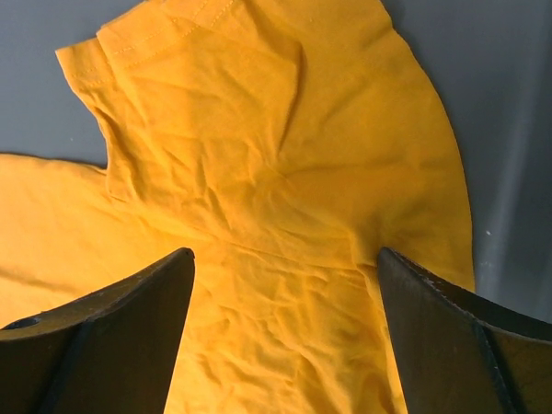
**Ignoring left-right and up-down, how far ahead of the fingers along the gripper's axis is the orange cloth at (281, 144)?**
44 mm

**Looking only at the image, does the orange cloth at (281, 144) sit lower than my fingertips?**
no

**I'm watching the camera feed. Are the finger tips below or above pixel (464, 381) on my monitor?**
above

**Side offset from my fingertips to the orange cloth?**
left by 2 mm

